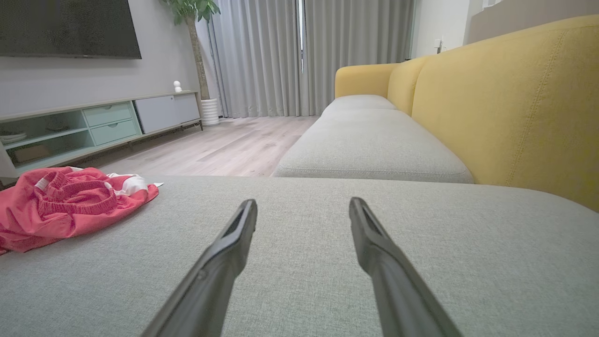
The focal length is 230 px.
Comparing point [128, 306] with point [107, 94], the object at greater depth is point [107, 94].
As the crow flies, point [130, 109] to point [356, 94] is 229 cm.
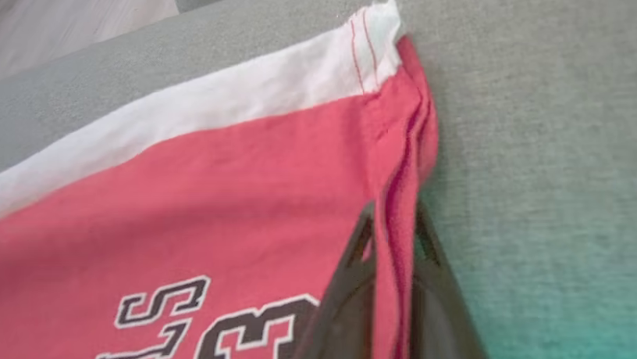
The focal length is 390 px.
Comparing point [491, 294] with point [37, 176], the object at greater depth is point [37, 176].
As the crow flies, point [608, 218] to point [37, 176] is 18 cm.
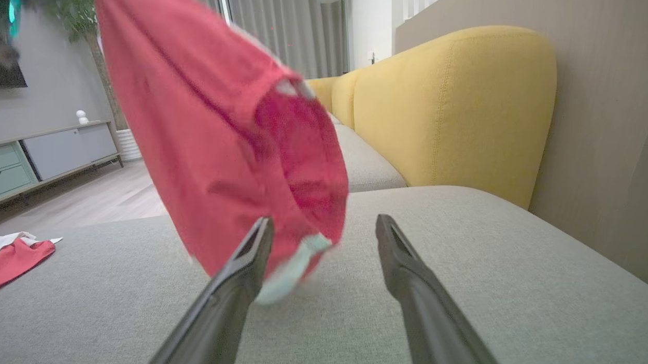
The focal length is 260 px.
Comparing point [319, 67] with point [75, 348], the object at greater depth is point [319, 67].
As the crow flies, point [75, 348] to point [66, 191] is 267 cm.
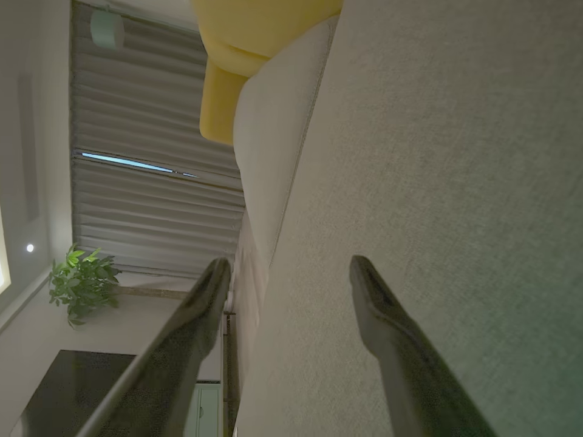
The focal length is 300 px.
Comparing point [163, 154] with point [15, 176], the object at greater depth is point [163, 154].
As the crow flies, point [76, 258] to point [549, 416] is 382 cm.
